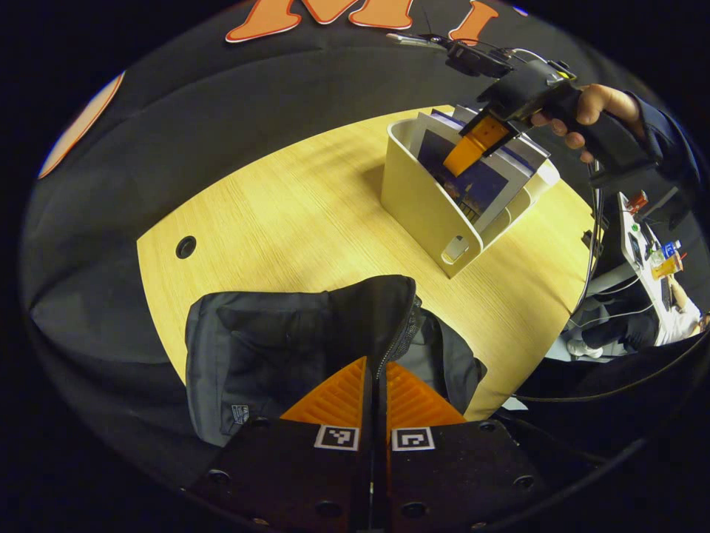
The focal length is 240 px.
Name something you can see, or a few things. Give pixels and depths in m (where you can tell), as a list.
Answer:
- person (670, 322)
- wooden table (285, 207): 0.483 m
- dark grey schoolbag (248, 348): 0.307 m
- cream bookshelf (422, 211): 0.364 m
- cluttered desk (640, 244)

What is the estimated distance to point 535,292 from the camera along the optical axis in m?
0.403

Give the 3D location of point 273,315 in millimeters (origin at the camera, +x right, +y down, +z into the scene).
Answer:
(-125, 84, 337)

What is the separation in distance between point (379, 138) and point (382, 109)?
5.98 inches

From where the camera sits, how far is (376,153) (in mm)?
556

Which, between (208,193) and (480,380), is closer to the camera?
(480,380)

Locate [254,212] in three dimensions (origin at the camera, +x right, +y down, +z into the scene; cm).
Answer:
(-22.4, -13.5, 48.1)

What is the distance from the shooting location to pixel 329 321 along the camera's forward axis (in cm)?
34.8

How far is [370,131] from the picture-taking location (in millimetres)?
600

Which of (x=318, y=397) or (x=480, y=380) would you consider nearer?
(x=318, y=397)

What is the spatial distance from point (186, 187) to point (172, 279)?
250 millimetres

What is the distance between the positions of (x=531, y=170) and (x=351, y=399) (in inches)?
12.07

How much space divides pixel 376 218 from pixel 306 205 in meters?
0.153

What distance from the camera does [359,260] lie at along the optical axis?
0.430 meters

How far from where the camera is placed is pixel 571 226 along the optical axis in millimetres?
481

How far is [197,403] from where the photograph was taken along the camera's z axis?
0.247 metres

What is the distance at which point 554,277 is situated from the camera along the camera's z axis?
418 mm

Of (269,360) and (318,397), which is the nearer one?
(318,397)
